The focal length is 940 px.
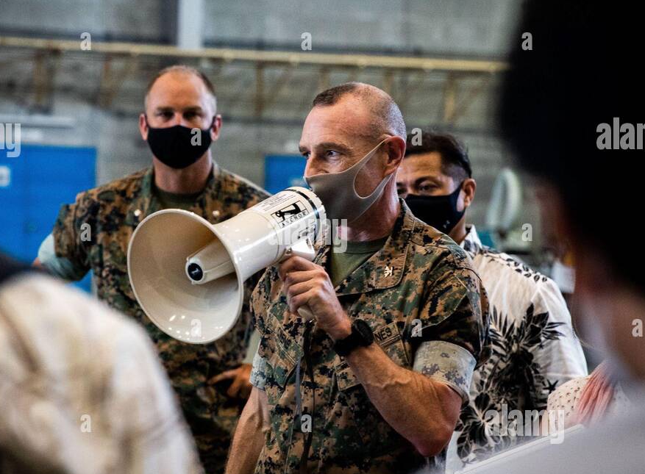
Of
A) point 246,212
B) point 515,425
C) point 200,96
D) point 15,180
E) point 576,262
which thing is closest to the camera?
point 576,262

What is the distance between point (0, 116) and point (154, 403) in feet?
25.4

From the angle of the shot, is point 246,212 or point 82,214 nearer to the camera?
point 246,212

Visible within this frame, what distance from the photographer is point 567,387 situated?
2187 millimetres

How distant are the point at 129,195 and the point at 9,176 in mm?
4769

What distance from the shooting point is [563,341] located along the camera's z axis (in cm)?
265

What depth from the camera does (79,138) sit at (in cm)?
826

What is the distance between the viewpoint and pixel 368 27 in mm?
8677

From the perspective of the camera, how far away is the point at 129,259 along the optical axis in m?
1.97

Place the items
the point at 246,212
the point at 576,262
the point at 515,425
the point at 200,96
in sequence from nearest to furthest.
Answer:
the point at 576,262 < the point at 246,212 < the point at 515,425 < the point at 200,96

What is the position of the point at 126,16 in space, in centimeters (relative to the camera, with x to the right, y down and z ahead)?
(-176, -197, 842)

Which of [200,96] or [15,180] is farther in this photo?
[15,180]

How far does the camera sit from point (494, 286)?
276cm

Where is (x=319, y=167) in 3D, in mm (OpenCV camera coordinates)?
(-7, -154, 2094)

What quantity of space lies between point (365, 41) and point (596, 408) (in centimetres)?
712

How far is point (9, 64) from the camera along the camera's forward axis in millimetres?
8128

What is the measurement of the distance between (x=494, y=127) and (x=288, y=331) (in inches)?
47.3

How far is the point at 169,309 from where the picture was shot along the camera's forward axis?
6.54 feet

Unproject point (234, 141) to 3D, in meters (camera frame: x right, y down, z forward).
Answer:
(-0.80, -0.88, 8.62)

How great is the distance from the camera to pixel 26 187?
7538 mm

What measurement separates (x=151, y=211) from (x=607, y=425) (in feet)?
8.21

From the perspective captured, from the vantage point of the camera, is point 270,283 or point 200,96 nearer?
point 270,283

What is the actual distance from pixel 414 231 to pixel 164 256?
56 centimetres
